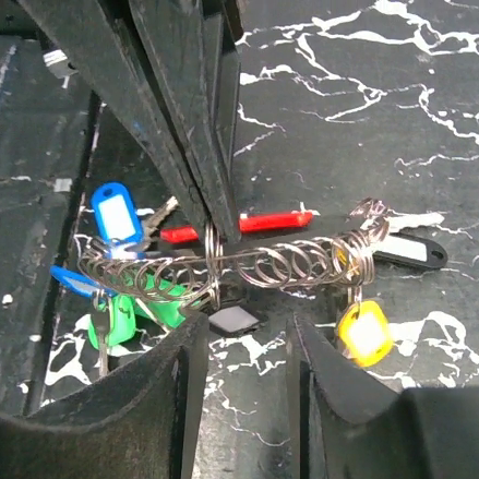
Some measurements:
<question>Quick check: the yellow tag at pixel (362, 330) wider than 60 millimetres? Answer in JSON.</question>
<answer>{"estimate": false}</answer>
